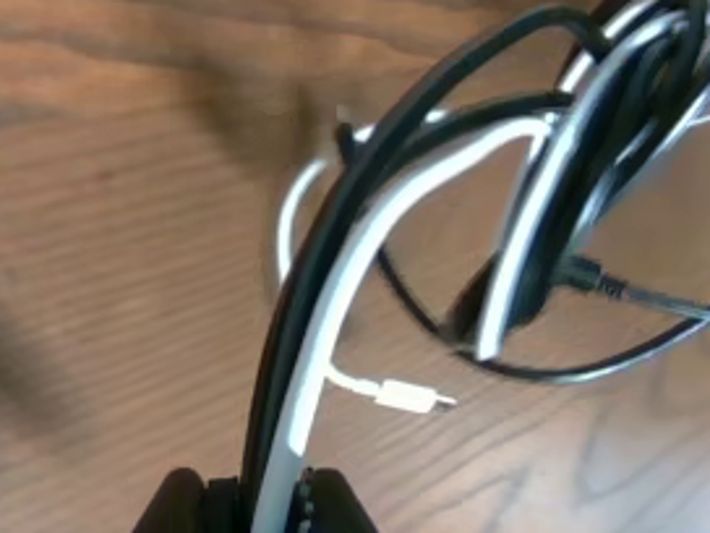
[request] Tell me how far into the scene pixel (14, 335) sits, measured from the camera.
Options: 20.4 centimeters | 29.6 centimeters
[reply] 20.4 centimeters
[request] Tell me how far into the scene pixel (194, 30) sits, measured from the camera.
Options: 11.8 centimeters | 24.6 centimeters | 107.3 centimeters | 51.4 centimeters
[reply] 24.6 centimeters
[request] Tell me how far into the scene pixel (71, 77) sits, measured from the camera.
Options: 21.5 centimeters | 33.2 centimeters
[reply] 21.5 centimeters
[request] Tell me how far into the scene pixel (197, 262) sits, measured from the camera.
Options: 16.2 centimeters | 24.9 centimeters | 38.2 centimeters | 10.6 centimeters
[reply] 24.9 centimeters
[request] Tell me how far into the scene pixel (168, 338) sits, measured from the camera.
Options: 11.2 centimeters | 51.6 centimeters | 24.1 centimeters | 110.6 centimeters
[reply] 24.1 centimeters
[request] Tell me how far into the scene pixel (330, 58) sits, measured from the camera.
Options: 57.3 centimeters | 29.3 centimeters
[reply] 29.3 centimeters
